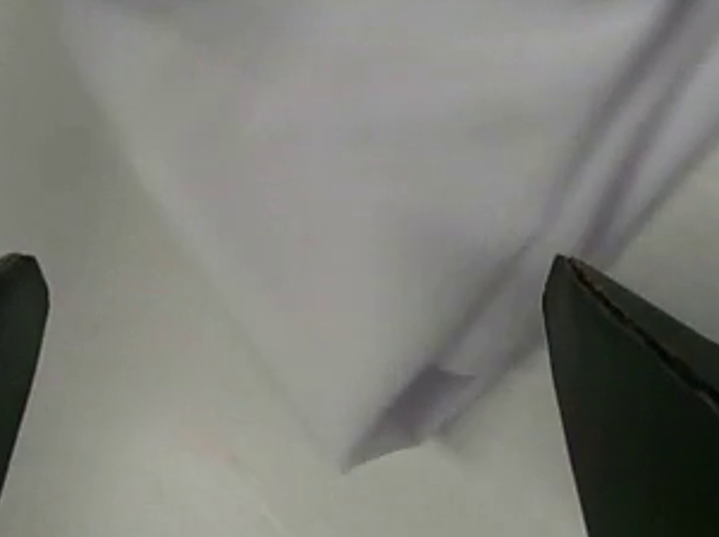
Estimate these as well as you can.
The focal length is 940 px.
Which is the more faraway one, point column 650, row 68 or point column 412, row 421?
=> point column 412, row 421
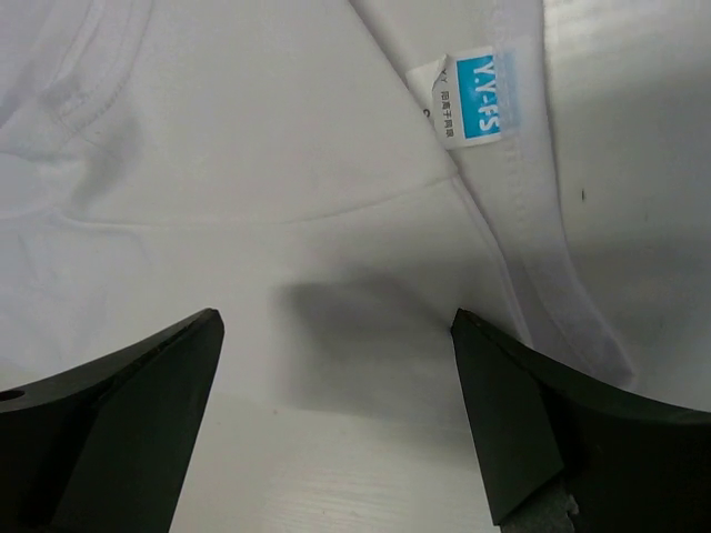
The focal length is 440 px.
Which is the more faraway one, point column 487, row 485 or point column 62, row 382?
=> point column 487, row 485
